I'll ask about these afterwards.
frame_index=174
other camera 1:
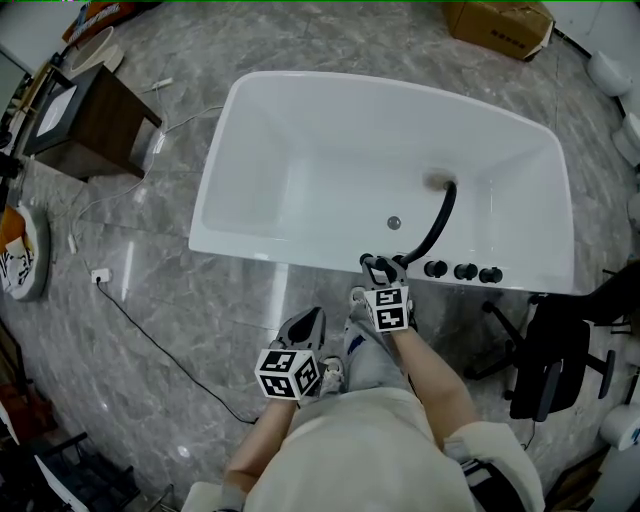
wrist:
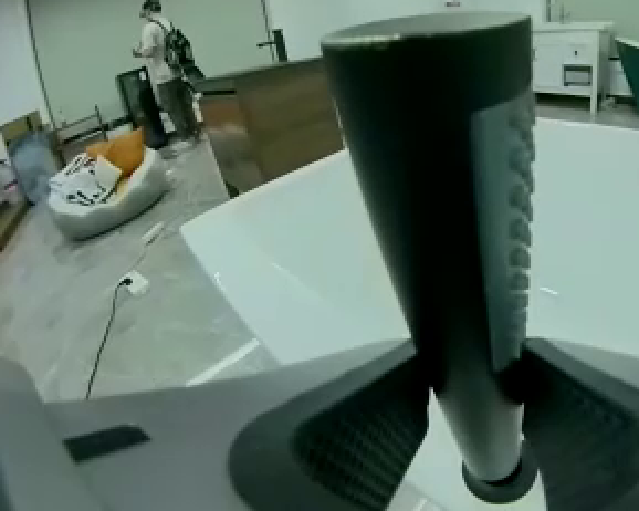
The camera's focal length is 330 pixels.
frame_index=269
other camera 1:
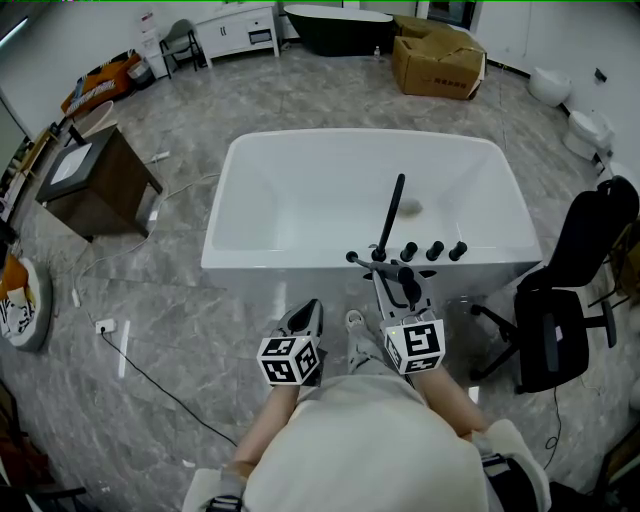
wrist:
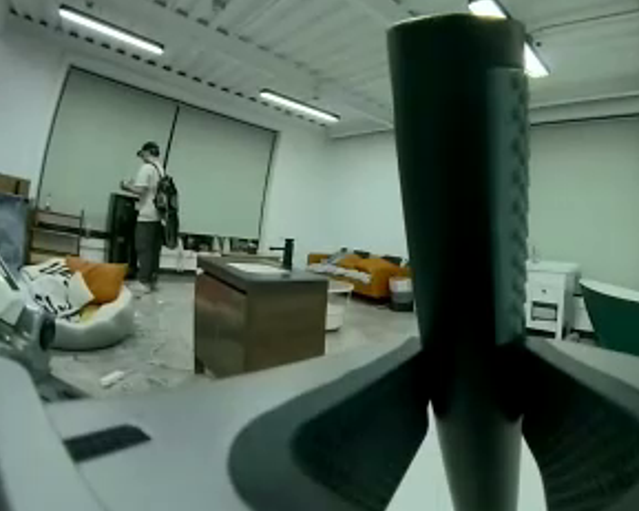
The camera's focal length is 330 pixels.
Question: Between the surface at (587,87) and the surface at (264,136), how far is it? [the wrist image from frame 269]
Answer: 5148 mm

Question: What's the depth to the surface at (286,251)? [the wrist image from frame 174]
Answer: Its depth is about 478 mm.

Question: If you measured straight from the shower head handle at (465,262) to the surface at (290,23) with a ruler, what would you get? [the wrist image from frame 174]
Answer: approx 6061 mm

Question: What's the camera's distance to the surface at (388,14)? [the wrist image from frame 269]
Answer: Depth: 2233 mm.

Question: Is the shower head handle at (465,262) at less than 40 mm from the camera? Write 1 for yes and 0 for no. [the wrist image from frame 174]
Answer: 0

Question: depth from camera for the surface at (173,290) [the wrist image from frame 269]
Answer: The surface at (173,290) sits about 4325 mm away.

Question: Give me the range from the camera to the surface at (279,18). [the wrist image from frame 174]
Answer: Estimated at 4768 mm.

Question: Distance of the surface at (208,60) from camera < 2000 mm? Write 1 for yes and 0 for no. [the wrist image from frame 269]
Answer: 0

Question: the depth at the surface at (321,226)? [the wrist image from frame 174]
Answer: Its depth is about 509 mm.

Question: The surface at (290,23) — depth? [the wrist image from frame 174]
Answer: I'd say 4858 mm.

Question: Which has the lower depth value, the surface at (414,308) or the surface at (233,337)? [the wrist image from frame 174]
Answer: The surface at (414,308) sits closer.

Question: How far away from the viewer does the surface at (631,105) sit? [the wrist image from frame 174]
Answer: Close to 1910 mm.

